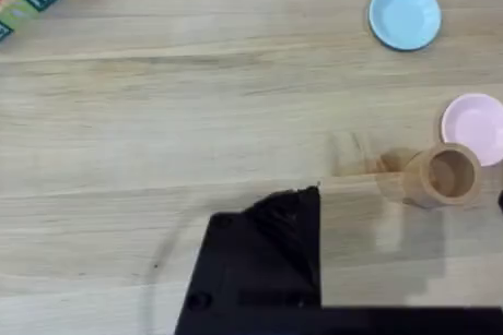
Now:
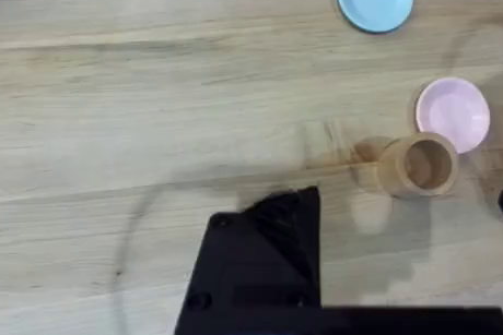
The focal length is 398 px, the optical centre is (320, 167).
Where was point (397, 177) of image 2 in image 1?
[420, 185]
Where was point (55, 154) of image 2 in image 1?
[107, 154]
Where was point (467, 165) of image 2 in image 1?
[491, 178]
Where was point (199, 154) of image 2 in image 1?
[235, 158]
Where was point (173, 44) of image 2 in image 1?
[216, 58]
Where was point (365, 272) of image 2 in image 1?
[388, 278]
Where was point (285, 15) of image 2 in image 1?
[320, 34]
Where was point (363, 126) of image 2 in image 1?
[390, 137]
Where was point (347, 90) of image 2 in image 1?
[375, 103]
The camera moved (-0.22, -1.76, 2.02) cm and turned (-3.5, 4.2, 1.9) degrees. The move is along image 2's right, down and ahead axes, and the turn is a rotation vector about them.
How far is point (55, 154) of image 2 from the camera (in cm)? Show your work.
Same point in image 1: (107, 154)
Lens distortion: small
Corrected for the turn = (107, 154) rotated by (3.5, -4.2, -1.9) degrees = (66, 136)
Parallax in y = 136 - 154 = -18 px
Pixels from centre = 136 - 167 = -31 px
Depth = (focal length · move down - pixels from centre · move ahead) / parallax = (398 · (-1.76) - (-31) · 2.02) / (-18) = (-700.48 - (-62.62)) / (-18) = -637.86 / (-18) = 35.4 cm
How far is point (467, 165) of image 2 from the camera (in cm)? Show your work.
Same point in image 1: (491, 178)
Lens distortion: small
Corrected for the turn = (491, 178) rotated by (3.5, -4.2, -1.9) degrees = (457, 149)
Parallax in y = 149 - 165 = -16 px
Pixels from centre = 149 - 167 = -18 px
Depth = (focal length · move down - pixels from centre · move ahead) / parallax = (398 · (-1.76) - (-18) · 2.02) / (-16) = (-700.48 - (-36.36)) / (-16) = -664.12 / (-16) = 41.5 cm
